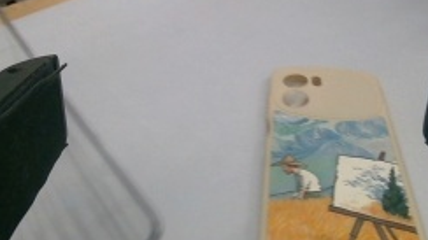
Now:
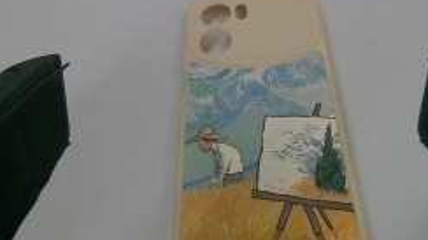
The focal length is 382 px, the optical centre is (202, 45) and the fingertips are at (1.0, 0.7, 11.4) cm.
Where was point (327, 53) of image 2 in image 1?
[388, 118]
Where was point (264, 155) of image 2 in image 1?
[338, 182]
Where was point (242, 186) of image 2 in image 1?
[320, 201]
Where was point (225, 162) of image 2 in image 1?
[305, 182]
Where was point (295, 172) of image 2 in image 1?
[365, 197]
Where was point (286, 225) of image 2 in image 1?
[359, 234]
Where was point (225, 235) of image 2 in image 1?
[306, 235]
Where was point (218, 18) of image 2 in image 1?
[296, 84]
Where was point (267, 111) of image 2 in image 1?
[340, 151]
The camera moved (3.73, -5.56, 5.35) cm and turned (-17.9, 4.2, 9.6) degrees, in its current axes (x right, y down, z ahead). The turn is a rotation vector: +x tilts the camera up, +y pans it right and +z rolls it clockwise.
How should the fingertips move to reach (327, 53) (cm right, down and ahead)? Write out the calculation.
Same point in image 1: (388, 118)
Lens distortion: small
Corrected for the turn = (388, 118) rotated by (17.9, -4.2, -9.6) degrees = (354, -31)
Shift in y = -31 - 53 = -84 px
Pixels from centre = -31 - 45 = -76 px
Depth = (focal length * move down - pixels from centre * move ahead) / shift = (382 * (-5.56) - (-76) * 5.35) / (-84) = (-2123.92 - (-406.6)) / (-84) = -1717.32 / (-84) = 20.4 cm
Right of the camera = (x - centre x) * depth / focal length = (327 - 202) * 20.4 / 382 = 6.7 cm
Down from the camera = (y - centre y) * depth / focal length = (53 - 45) * 20.4 / 382 = 0.4 cm
Offset = (right, down, depth) - fingertips = (6.7, 0.4, 20.4) - (1.0, 0.7, 11.4) = (5.7, -0.3, 9.0) cm
Is that point where the fingertips would close? no
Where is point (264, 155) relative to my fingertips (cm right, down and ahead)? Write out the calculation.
Same point in image 1: (338, 182)
Lens distortion: small
Corrected for the turn = (338, 182) rotated by (17.9, -4.2, -9.6) degrees = (311, 36)
Shift in y = 36 - 155 = -119 px
Pixels from centre = 36 - 45 = -9 px
Depth = (focal length * move down - pixels from centre * move ahead) / shift = (382 * (-5.56) - (-9) * 5.35) / (-119) = (-2123.92 - (-48.15)) / (-119) = -2075.77 / (-119) = 17.4 cm
Right of the camera = (x - centre x) * depth / focal length = (264 - 202) * 17.4 / 382 = 2.8 cm
Down from the camera = (y - centre y) * depth / focal length = (155 - 45) * 17.4 / 382 = 5.0 cm
Offset = (right, down, depth) - fingertips = (2.8, 5.0, 17.4) - (1.0, 0.7, 11.4) = (1.8, 4.3, 6.0) cm
Is that point where the fingertips would close? no
